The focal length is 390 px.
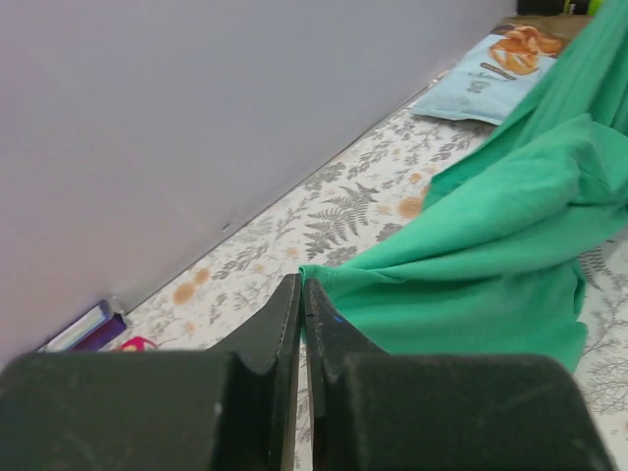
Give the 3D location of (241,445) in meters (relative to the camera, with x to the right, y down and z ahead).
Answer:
(-0.006, 0.021, 0.038)

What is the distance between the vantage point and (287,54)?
560 mm

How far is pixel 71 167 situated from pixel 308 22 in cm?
38.1

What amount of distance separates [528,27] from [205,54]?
0.535 meters

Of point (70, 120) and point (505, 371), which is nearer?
point (505, 371)

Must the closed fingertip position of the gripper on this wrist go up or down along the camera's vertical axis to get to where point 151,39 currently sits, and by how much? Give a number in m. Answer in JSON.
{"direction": "up", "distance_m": 0.259}

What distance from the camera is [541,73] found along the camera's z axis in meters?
0.595

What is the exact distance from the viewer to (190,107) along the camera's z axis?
53.1cm

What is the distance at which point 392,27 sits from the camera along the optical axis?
62.4 cm

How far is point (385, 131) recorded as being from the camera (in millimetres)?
682

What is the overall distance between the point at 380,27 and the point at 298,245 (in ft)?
1.222

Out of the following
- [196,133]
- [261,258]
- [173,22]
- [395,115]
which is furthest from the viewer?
[395,115]

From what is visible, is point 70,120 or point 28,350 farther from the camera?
point 28,350

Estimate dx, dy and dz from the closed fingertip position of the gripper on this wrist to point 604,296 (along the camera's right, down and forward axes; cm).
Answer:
(32.7, 4.5, 26.5)

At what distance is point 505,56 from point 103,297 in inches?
30.30

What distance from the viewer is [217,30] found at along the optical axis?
49.2cm

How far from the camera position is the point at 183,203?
60.9 centimetres

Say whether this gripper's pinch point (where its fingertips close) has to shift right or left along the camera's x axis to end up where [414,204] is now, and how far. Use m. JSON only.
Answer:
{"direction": "right", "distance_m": 0.162}

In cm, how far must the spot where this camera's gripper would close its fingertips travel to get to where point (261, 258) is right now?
47.2

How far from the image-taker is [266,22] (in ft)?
1.696

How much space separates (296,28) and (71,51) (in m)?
0.290

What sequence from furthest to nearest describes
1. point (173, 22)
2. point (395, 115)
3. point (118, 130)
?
point (395, 115) > point (118, 130) > point (173, 22)

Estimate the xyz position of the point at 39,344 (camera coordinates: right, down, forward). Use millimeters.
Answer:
(-435, 173, 620)

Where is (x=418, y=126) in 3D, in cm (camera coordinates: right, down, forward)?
(19.3, -19.5, 66.1)

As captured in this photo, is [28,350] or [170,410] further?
[28,350]

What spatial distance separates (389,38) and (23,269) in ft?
2.171

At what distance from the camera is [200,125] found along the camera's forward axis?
55.2cm
